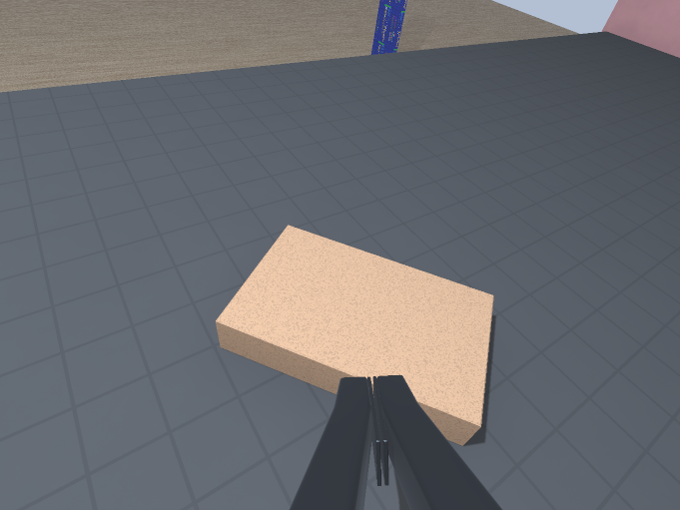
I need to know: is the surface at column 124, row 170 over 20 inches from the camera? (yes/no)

No.

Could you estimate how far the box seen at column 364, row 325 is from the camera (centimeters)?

Around 23.5 centimeters.

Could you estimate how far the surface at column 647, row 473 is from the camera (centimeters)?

Around 22.1 centimeters.

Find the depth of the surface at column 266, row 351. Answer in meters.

Around 0.229 meters.

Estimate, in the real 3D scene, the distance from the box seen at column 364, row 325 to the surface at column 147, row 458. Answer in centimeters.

Around 13.3 centimeters.

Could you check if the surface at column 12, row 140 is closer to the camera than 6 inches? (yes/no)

No.

